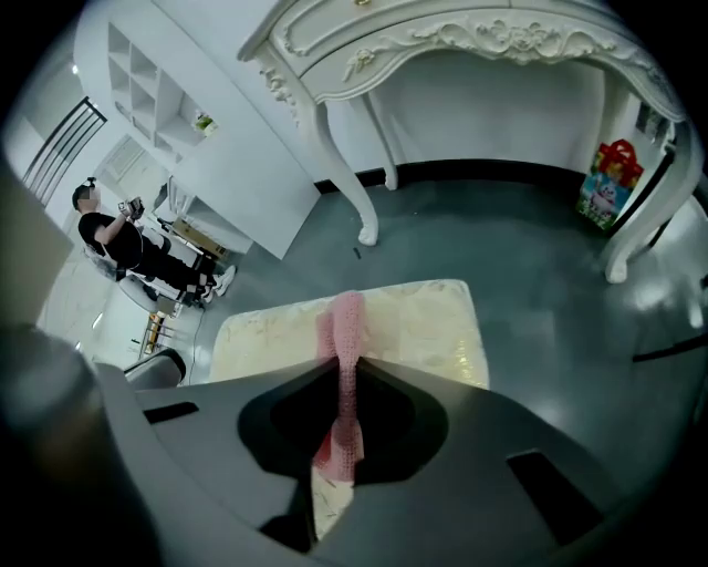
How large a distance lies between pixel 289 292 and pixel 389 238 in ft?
1.867

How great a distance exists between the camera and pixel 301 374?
0.237ft

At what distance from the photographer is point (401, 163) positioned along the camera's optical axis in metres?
0.734

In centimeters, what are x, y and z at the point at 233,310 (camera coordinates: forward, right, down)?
(106.3, -84.2, 24.5)

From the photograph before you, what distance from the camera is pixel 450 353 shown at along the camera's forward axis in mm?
87

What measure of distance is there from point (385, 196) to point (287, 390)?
933mm

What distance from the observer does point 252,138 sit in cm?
68.4

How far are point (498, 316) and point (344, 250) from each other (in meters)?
0.654

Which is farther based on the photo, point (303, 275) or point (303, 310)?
point (303, 275)

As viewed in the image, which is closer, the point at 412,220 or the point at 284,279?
the point at 412,220

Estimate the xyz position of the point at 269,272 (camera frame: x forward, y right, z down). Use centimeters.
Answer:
(102.2, -52.1, -2.6)

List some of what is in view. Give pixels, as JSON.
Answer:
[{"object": "white dressing table", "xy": [466, 32]}]

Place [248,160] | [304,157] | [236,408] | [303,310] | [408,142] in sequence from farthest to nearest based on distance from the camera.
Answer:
[304,157] > [248,160] > [408,142] > [303,310] > [236,408]

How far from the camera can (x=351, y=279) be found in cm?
69.6

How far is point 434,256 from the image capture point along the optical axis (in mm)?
567

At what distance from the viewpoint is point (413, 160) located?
0.691 metres

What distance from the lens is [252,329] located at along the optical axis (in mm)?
175

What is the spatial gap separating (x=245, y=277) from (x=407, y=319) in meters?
1.366
